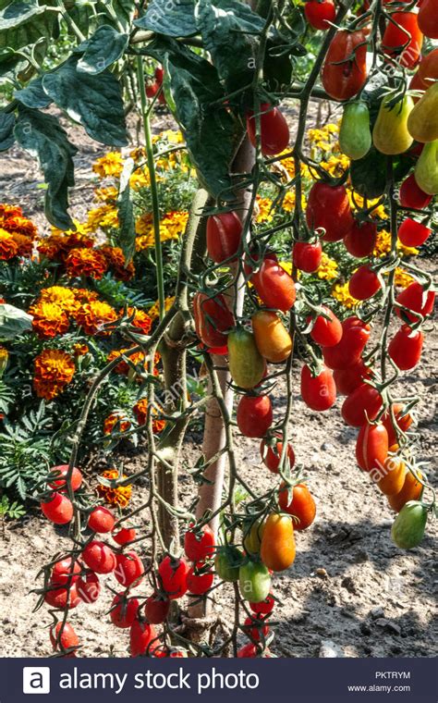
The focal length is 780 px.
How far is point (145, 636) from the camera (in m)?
1.09
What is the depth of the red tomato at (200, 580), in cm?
106.6
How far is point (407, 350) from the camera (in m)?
0.86
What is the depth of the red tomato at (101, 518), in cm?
111.8
